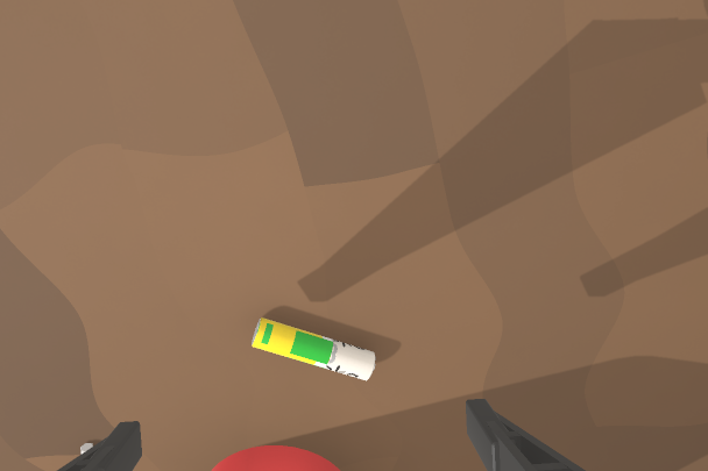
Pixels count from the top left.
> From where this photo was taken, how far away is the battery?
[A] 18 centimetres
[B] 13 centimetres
[A] 18 centimetres
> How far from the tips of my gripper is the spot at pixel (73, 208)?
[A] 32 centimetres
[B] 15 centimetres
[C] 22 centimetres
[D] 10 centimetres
[D] 10 centimetres
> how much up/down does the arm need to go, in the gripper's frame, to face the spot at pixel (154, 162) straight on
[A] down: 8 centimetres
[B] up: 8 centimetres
[B] up: 8 centimetres
